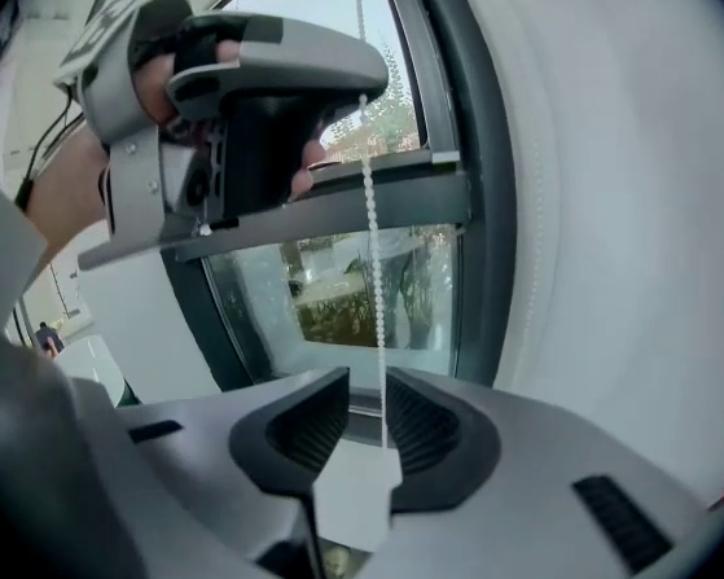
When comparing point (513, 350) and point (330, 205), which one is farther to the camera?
point (330, 205)

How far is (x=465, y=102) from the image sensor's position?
0.139m

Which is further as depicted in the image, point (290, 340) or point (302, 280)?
point (290, 340)

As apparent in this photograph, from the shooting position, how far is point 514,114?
10.7 cm

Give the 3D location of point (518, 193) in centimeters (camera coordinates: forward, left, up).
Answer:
(14.5, -15.3, 9.1)

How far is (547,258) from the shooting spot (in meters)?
0.119

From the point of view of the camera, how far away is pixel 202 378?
531mm

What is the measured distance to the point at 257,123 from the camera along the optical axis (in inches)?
3.36

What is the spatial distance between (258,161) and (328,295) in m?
0.478

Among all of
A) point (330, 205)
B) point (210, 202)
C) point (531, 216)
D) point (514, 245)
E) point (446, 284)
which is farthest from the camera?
point (446, 284)

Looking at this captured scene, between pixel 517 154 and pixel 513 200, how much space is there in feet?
0.147

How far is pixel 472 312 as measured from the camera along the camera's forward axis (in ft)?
0.853

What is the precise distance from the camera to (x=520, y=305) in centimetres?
17.2

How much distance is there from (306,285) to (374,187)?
1.327 ft

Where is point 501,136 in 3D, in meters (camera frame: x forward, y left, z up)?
(0.130, -0.136, 0.145)

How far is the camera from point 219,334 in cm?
59.6

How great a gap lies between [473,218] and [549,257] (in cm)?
11.3

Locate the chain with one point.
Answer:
[372,241]
